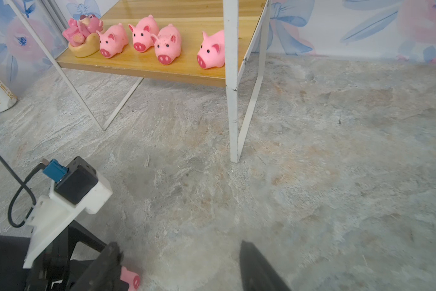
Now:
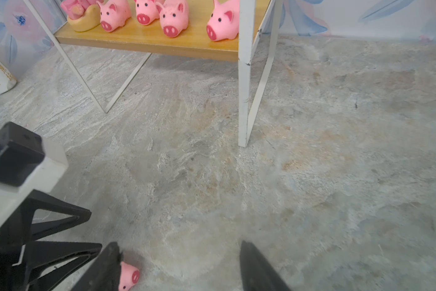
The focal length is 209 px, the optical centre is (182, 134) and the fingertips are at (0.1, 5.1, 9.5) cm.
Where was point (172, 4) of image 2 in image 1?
[165, 35]
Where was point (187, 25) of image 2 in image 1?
[180, 53]
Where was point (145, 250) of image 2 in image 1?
[142, 266]
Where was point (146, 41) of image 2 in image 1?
[142, 67]
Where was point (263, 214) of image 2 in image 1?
[255, 228]
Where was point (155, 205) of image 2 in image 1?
[152, 220]
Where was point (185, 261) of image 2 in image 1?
[181, 275]
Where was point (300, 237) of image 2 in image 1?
[290, 249]
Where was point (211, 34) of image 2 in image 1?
[201, 63]
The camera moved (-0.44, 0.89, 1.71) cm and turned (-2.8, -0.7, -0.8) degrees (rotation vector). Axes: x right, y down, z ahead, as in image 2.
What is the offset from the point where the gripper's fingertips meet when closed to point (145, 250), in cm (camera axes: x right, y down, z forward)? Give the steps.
Same point in image 1: (142, 266)
Lens distortion: small
With the camera's turn undone = (142, 266) rotated by (2.8, 0.7, 0.8) degrees = (144, 251)
Parallax in x = 144 - 145 = -1 px, too small to triangulate
Depth by eye ≈ 27.1 cm
Right of the camera ≈ -4.8 cm
Down from the camera ≈ 14.1 cm
From the fingertips = (right, down, depth) - fingertips = (-4.8, 14.1, 27.1) - (0.1, 5.1, 9.5) = (-4.9, 9.0, 17.6) cm
Would closing now pinch that exact spot? no
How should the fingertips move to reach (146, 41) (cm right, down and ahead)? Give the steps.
Same point in image 1: (142, 67)
Lens distortion: small, but non-square pixels can throw off triangulation
Depth by eye ≈ 23.9 cm
Right of the camera ≈ -4.1 cm
Down from the camera ≈ -9.9 cm
From the fingertips = (right, down, depth) - fingertips = (-4.1, -9.9, 23.9) - (0.1, 5.1, 9.5) = (-4.2, -15.0, 14.4) cm
Would closing now pinch that exact spot? no
